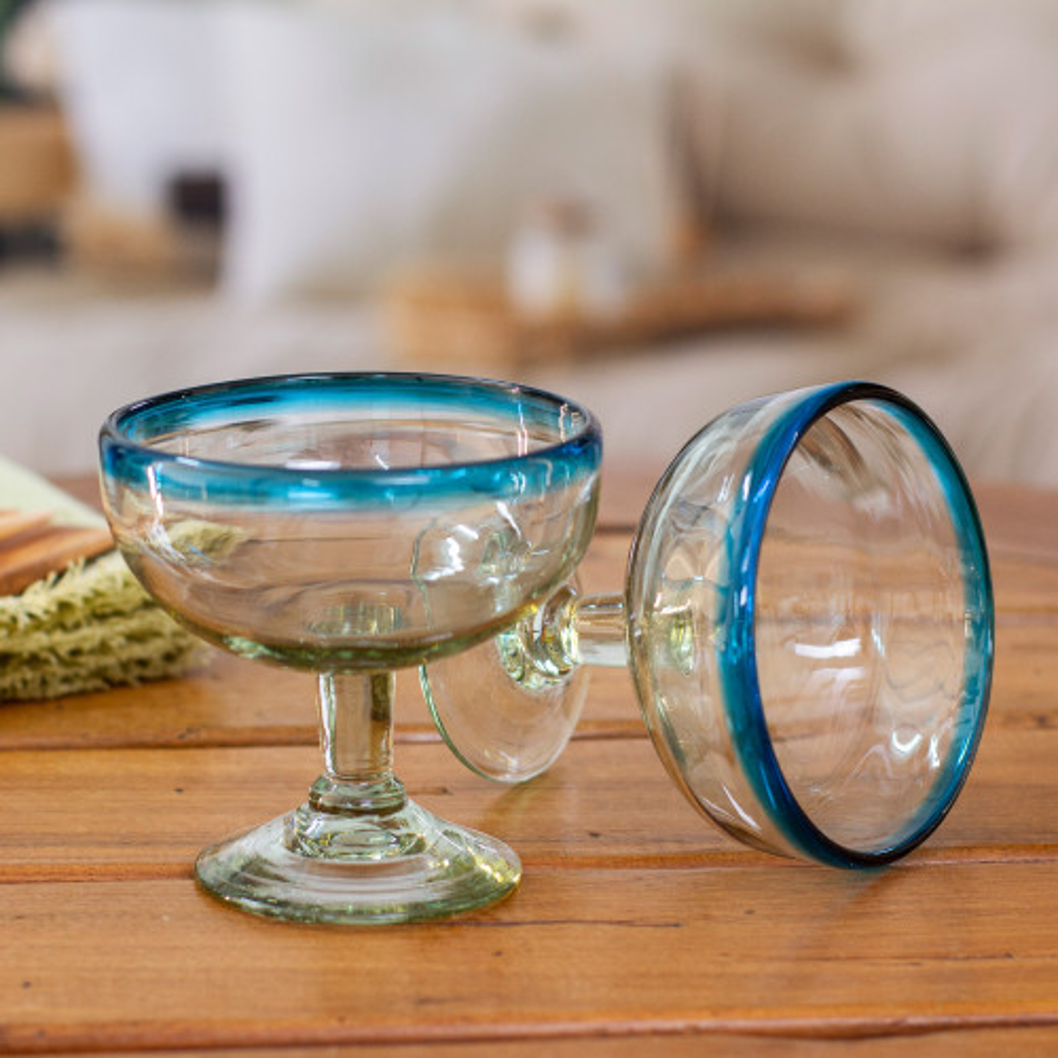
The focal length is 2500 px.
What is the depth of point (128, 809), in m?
0.624
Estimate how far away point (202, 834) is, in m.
0.609
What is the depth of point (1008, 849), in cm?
60.5
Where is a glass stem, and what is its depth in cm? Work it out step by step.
Pixel: (356, 745)
Edges: (356, 673), (358, 813)
Size in the image = √((358 - 356)² + (813 - 673)²) = 140 px
Actual size ≈ 3.3 cm
Distance = focal length · actual size / size in the image = 2500 · 3.3 / 140 = 58.9 cm
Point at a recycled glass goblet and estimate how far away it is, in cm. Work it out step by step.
Pixel: (773, 633)
Edges: (460, 756), (984, 549)
Size in the image = √((984 - 460)² + (756 - 549)²) = 563 px
Actual size ≈ 13.8 cm
Distance = focal length · actual size / size in the image = 2500 · 13.8 / 563 = 61.3 cm
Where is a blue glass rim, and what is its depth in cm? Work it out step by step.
Pixel: (345, 483)
Edges: (100, 441), (599, 441)
Size in the image = 599 - 100 = 499 px
Actual size ≈ 10.9 cm
Distance = focal length · actual size / size in the image = 2500 · 10.9 / 499 = 54.6 cm
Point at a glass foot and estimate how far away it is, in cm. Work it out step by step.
Pixel: (360, 866)
Edges: (195, 870), (517, 866)
Size in the image = √((517 - 195)² + (870 - 866)²) = 322 px
Actual size ≈ 7.4 cm
Distance = focal length · actual size / size in the image = 2500 · 7.4 / 322 = 57.5 cm
